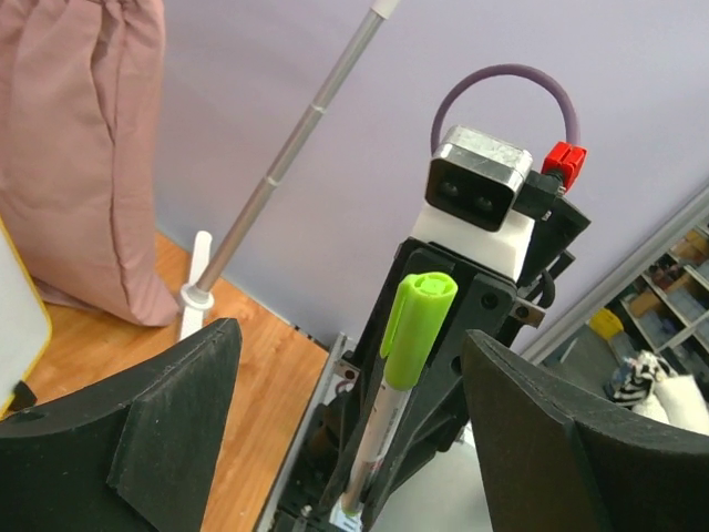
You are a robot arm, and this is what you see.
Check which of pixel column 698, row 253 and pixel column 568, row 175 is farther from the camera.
Pixel column 698, row 253.
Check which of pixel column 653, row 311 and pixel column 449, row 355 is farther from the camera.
Pixel column 653, row 311.
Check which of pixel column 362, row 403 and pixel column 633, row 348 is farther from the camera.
Pixel column 633, row 348.
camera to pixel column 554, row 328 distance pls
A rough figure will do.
About 83 cm.
